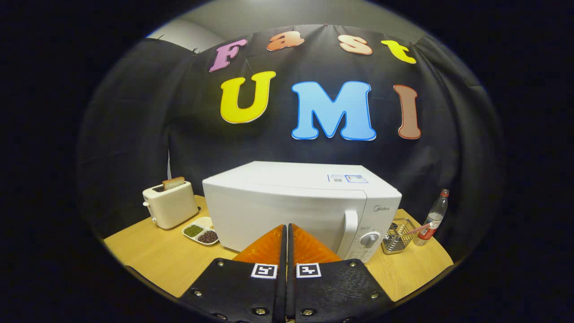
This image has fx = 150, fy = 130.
Q: Straight-line distance, the white microwave at (296, 202) to the white toaster at (170, 204)? Use a full sentence.
A: The estimated distance from the white toaster at (170, 204) to the white microwave at (296, 202) is 481 mm.
Q: How far off is the round knob at (370, 240) from the divided white dish at (201, 231)? Use a full sentence.
A: distance from the divided white dish at (201, 231) to the round knob at (370, 240) is roughly 502 mm
Q: Measured from the camera, is the surface at (320, 71) farther than the divided white dish at (201, 231)?
A: Yes.
Q: How far does the round knob at (370, 240) lie from the point of view of this shot? Use a full sentence.
A: The camera sees the round knob at (370, 240) at a depth of 217 mm.
Q: Of the white microwave at (296, 202) and the surface at (397, 252), which is a longer way from the camera? Use a full sentence.
A: Between the white microwave at (296, 202) and the surface at (397, 252), the more distant from the lens is the surface at (397, 252).
Q: distance between the surface at (268, 129) and the surface at (353, 236)? Use a full sentence.
A: The segment joining the surface at (268, 129) and the surface at (353, 236) has a length of 557 mm.
